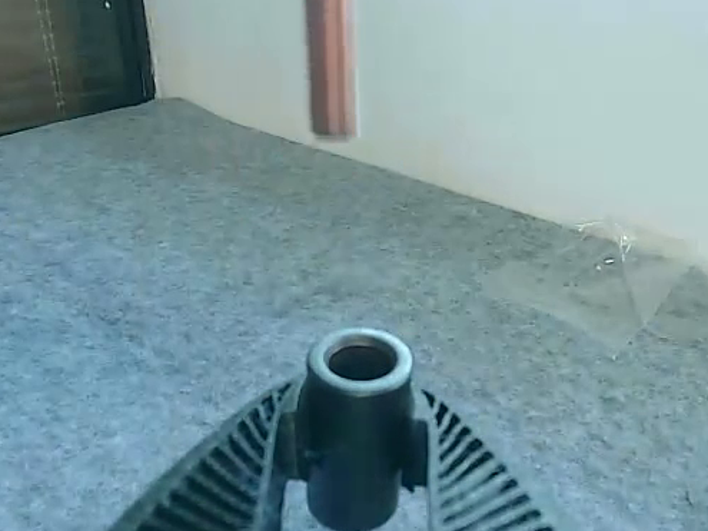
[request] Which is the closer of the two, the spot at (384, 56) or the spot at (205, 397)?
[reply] The spot at (205, 397)
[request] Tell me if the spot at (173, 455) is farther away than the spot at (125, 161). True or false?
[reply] False
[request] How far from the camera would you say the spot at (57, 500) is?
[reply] 26.8cm
